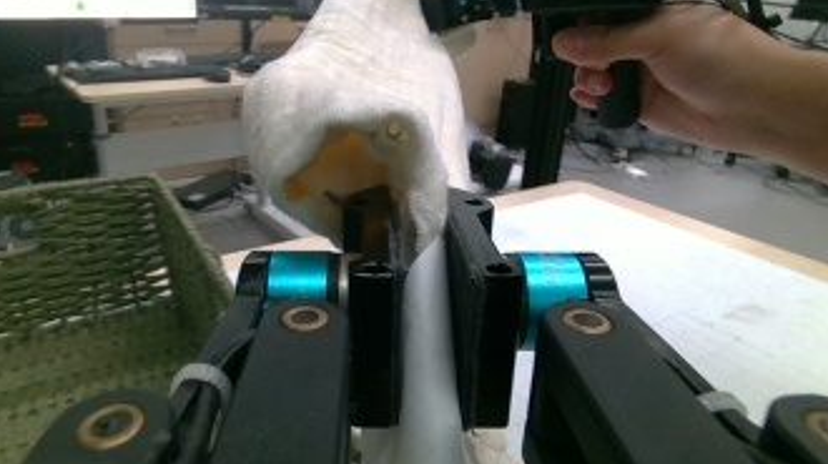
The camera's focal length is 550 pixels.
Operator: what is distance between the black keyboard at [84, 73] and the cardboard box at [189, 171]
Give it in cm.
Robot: 120.5 cm.
